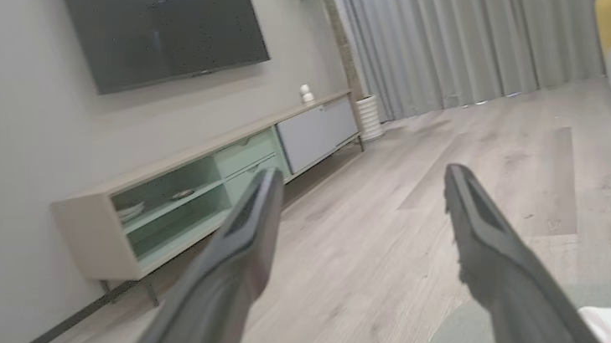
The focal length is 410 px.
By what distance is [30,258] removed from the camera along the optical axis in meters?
1.780

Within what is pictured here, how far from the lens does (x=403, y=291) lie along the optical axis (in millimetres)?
1231

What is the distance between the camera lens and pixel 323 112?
9.270 ft

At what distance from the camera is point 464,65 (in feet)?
11.979

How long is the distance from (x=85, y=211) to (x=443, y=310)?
1406mm

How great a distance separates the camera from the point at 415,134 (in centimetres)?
326.3

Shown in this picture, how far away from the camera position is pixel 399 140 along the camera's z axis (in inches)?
126.16

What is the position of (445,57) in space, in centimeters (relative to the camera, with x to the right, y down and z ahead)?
(133.3, -109.4, 371.9)

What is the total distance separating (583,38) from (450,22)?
1140mm

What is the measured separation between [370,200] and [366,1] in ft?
8.601

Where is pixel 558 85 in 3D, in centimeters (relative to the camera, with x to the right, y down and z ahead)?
(219.1, -74.1, 325.0)

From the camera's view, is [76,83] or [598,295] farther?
[76,83]

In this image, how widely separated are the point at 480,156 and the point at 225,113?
1.572 m

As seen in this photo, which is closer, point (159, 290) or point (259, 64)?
point (159, 290)

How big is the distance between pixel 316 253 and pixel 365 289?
0.424m

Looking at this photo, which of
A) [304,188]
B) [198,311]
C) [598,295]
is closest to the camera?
[198,311]

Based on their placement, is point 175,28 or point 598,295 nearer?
point 598,295

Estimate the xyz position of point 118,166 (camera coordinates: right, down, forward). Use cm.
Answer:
(-88.8, -2.6, 208.9)

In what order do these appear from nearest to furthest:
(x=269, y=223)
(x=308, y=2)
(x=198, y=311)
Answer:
(x=198, y=311) → (x=269, y=223) → (x=308, y=2)

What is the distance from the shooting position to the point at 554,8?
3.079 m

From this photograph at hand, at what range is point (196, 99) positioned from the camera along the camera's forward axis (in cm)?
248.9

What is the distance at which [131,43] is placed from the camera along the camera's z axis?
6.803 ft

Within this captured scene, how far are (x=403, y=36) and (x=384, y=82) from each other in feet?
1.680
